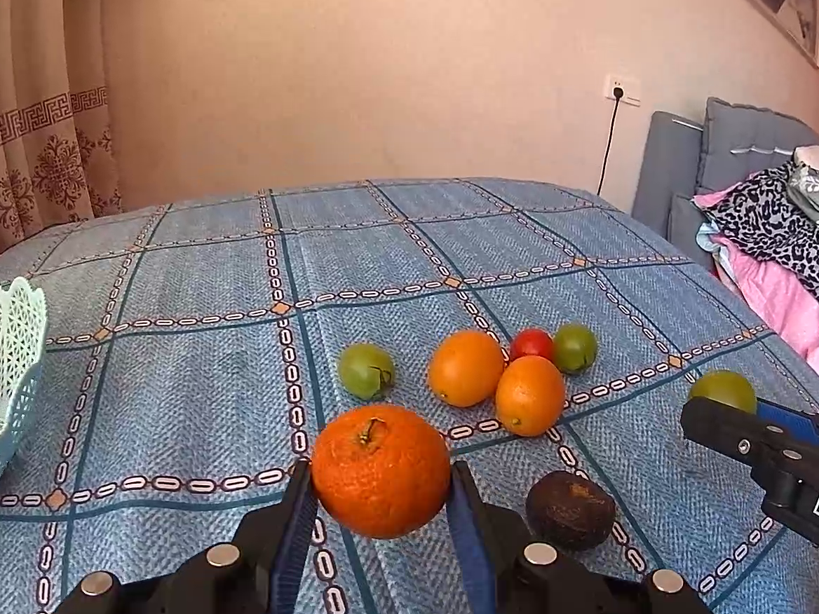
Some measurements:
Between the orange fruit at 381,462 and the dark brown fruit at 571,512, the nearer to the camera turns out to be the orange fruit.
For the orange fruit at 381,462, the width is 3.5 cm.
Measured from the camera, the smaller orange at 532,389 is 19.1 cm away.
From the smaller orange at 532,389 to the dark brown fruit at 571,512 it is 6.4 cm.
